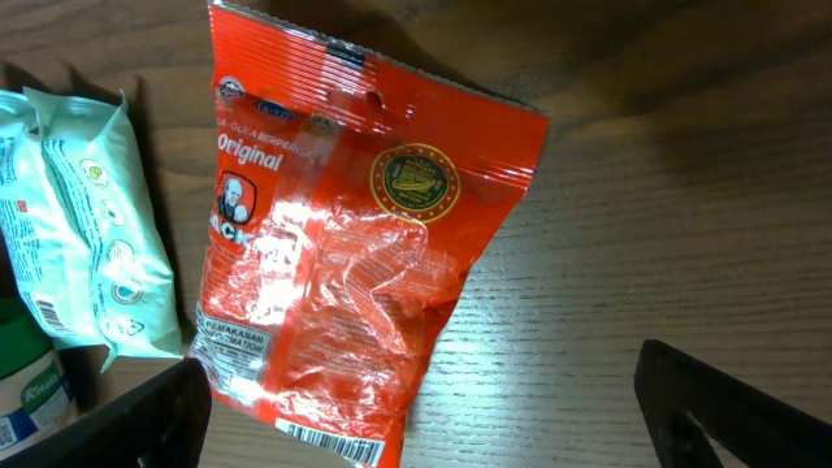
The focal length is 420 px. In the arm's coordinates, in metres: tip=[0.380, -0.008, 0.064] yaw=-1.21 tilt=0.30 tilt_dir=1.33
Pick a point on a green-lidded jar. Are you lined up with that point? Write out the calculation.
Green-lidded jar: pixel (39, 411)
Going straight down, the gripper lands at: (452, 291)
Error right in the picture ≈ -0.207 m
Error up in the picture ≈ -0.085 m
Picture right, in the arm's axes = (cos(yaw), sin(yaw)) = (cos(-1.21), sin(-1.21)) = (0.353, -0.936)
Picture up, in the arm's axes = (-sin(yaw), cos(yaw)) = (0.936, 0.353)
Move = error right * picture right + error up * picture up = -0.207 * (0.353, -0.936) + (-0.085) * (0.936, 0.353) = (-0.153, 0.164) m
Target = tip + move = (0.380, -0.008) + (-0.153, 0.164) = (0.227, 0.156) m
Length of the move = sqrt((-0.153)^2 + 0.164^2) = 0.224 m
Lined up (within 0.02 m)? 0.224 >= 0.02, so no
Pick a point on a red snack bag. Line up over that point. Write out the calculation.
Red snack bag: pixel (380, 160)
Going straight down, the gripper lands at: (452, 291)
Error right in the picture ≈ -0.024 m
Error up in the picture ≈ 0.045 m
Picture right, in the arm's axes = (cos(yaw), sin(yaw)) = (cos(-1.21), sin(-1.21)) = (0.353, -0.936)
Picture up, in the arm's axes = (-sin(yaw), cos(yaw)) = (0.936, 0.353)
Move = error right * picture right + error up * picture up = -0.024 * (0.353, -0.936) + 0.045 * (0.936, 0.353) = (0.034, 0.038) m
Target = tip + move = (0.380, -0.008) + (0.034, 0.038) = (0.414, 0.030) m
Length of the move = sqrt(0.034^2 + 0.038^2) = 0.051 m
Lined up before the move (within 0.02 m)? 0.051 >= 0.02, so no
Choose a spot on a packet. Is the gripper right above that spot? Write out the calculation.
Packet: pixel (94, 274)
Going straight down, the gripper lands at: (452, 291)
Error right in the picture ≈ -0.163 m
Error up in the picture ≈ -0.009 m (measured parallel to the ground, though from here the point appears above the landing spot)
Picture right, in the arm's axes = (cos(yaw), sin(yaw)) = (cos(-1.21), sin(-1.21)) = (0.353, -0.936)
Picture up, in the arm's axes = (-sin(yaw), cos(yaw)) = (0.936, 0.353)
Move = error right * picture right + error up * picture up = -0.163 * (0.353, -0.936) + (-0.009) * (0.936, 0.353) = (-0.066, 0.149) m
Target = tip + move = (0.380, -0.008) + (-0.066, 0.149) = (0.314, 0.141) m
Length of the move = sqrt((-0.066)^2 + 0.149^2) = 0.163 m
Lined up (within 0.02 m)? 0.163 >= 0.02, so no
